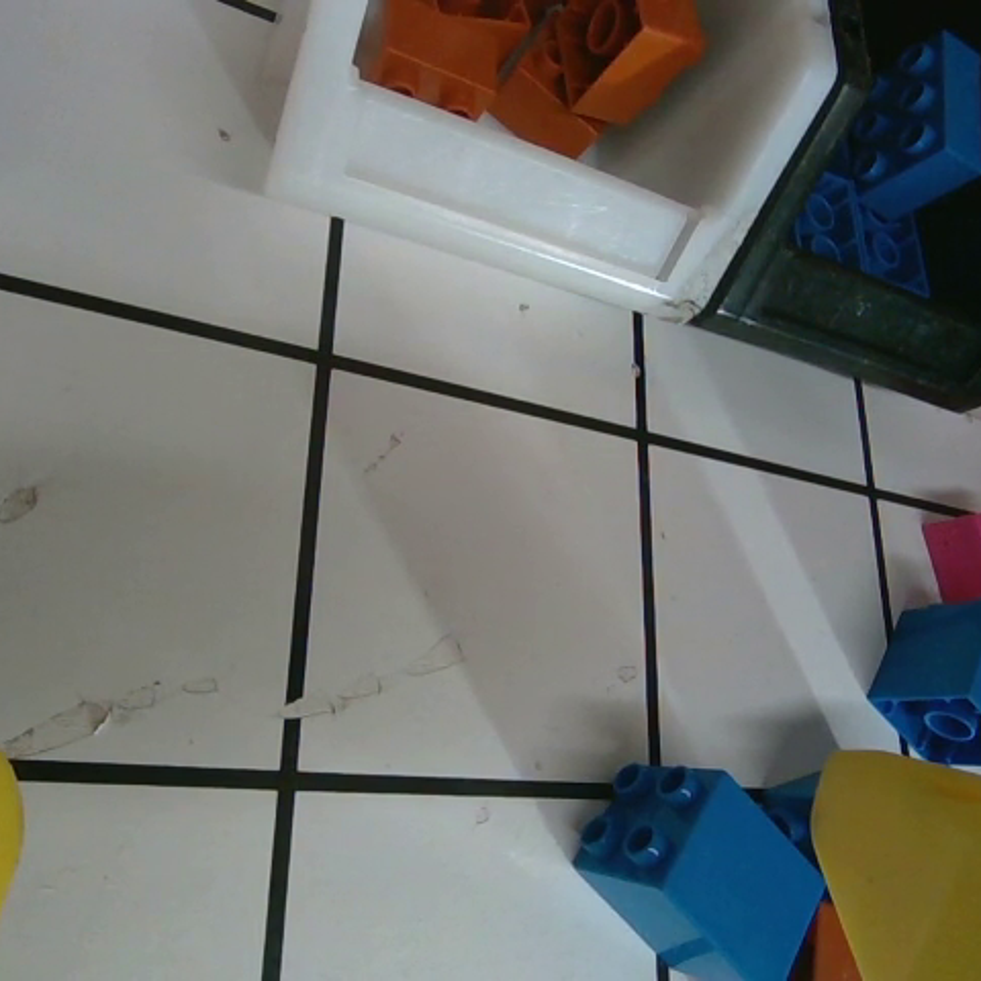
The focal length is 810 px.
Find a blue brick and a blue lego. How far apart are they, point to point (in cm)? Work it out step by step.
Blue brick: at (918, 133), depth ~ 25.7 cm
Blue lego: at (685, 857), depth ~ 17.2 cm
Difference across the image ~ 22.0 cm
Depth difference = 25.7 - 17.2 = 8.5 cm
Distance = sqrt(difference across the image**2 + depth difference**2) = sqrt(22.0**2 + 8.5**2) = 23.6 cm
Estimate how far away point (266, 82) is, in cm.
21.7
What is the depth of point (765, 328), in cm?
22.6
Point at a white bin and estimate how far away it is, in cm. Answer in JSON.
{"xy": [636, 225], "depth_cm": 20.2}
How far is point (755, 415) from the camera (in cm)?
26.3
